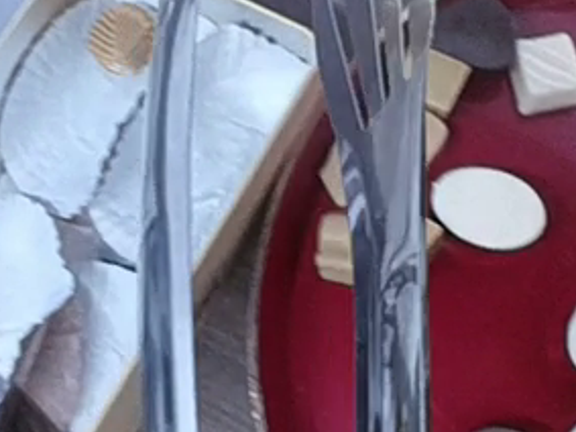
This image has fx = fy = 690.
[INFO] pixel <410, 19> camera range: 12.0 cm.
[INFO] larger camera distance pixel <178, 426> or pixel <267, 60>: Pixel <267, 60>.
[INFO] camera-to-pixel <522, 227> distance: 23.0 cm.
[INFO] pixel <493, 245>–pixel <267, 60> distance: 10.9 cm.
